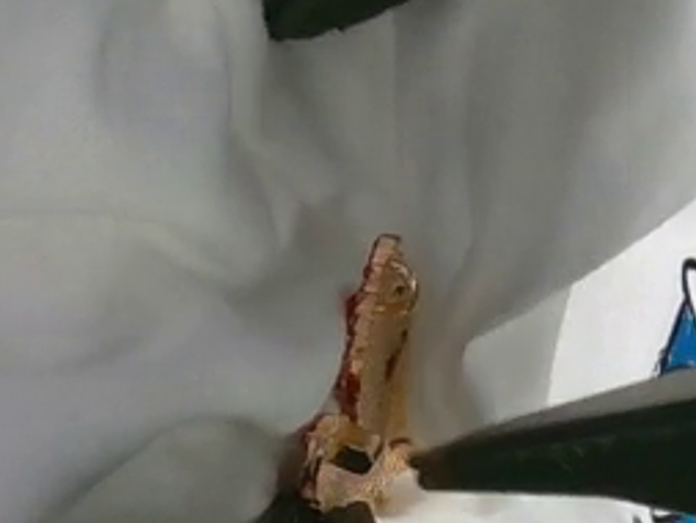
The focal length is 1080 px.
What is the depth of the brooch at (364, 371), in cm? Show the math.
Real size ≈ 3.5 cm
Edges: (351, 504), (378, 239)
Apparent size = √((378 - 351)² + (504 - 239)²) = 266 px
Distance = focal length × real size / apparent size = 1080 × 3.5 / 266 = 14.2 cm
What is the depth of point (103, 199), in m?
0.11
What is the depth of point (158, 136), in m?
0.12
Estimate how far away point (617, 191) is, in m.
0.16
